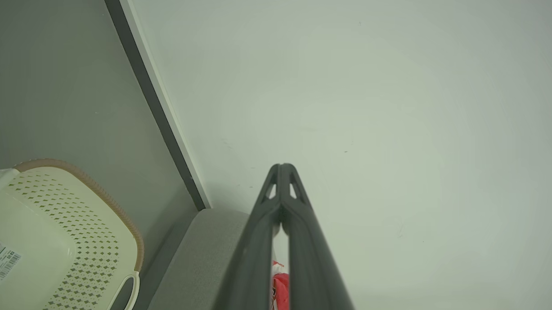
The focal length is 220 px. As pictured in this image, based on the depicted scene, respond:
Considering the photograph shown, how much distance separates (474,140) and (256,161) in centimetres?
60.1

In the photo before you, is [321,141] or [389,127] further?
[321,141]

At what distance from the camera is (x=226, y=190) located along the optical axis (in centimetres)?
79.1

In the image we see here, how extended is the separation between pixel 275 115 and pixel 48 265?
594 mm

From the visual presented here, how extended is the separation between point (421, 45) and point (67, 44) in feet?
2.597

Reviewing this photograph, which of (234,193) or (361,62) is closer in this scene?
(361,62)

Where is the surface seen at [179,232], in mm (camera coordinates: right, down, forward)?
(-334, 268, 746)

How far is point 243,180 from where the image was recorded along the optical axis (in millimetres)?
762

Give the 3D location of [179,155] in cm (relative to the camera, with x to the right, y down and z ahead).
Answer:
(-31.5, 0.2, 72.1)

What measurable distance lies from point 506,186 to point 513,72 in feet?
1.102

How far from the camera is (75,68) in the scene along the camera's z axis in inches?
18.27

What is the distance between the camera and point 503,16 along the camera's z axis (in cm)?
45.4

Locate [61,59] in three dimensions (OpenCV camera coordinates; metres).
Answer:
(-0.438, -0.196, 0.435)

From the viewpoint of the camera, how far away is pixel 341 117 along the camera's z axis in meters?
0.625

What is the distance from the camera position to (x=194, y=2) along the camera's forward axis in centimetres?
50.0

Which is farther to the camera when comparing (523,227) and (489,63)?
(523,227)

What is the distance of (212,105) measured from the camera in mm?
627

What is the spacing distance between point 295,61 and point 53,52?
513mm

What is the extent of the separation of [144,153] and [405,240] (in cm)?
91.8

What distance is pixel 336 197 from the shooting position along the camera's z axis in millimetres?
742

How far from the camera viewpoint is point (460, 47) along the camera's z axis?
0.504 m
